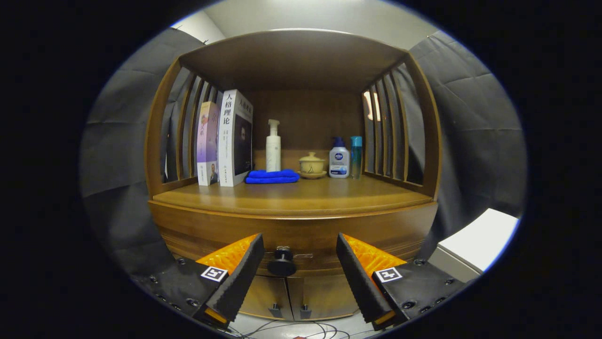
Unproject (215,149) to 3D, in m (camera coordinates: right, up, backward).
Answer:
(-0.234, 0.080, -0.350)

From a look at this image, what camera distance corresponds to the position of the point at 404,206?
0.671 feet

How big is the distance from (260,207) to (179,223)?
0.153m

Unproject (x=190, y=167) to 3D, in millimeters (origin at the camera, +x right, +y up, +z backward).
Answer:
(-303, 24, -329)

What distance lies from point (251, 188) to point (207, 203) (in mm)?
122

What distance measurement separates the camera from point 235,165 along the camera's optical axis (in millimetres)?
347

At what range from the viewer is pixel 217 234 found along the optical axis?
18.4cm

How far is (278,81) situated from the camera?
1.393 ft

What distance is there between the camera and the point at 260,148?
1.726 feet

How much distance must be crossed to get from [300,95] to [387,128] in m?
0.342

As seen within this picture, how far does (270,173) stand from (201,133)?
0.214 metres

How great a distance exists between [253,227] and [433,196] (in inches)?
11.96

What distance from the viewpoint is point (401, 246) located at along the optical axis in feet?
0.649

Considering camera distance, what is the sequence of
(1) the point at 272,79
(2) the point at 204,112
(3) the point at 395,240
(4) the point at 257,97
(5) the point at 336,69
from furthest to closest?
(4) the point at 257,97 → (1) the point at 272,79 → (5) the point at 336,69 → (2) the point at 204,112 → (3) the point at 395,240

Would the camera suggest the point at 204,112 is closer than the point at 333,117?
Yes

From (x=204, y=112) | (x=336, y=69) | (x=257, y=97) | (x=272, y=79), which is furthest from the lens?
(x=257, y=97)

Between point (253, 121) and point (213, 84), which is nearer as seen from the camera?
point (213, 84)

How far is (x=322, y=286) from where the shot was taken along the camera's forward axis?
0.206 meters

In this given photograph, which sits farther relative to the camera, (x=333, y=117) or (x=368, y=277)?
(x=333, y=117)

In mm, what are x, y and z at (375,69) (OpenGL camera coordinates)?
(206, 353, -303)

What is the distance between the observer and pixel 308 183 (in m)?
0.378

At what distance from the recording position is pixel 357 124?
1.736 ft

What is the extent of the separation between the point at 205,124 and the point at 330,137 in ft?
1.346
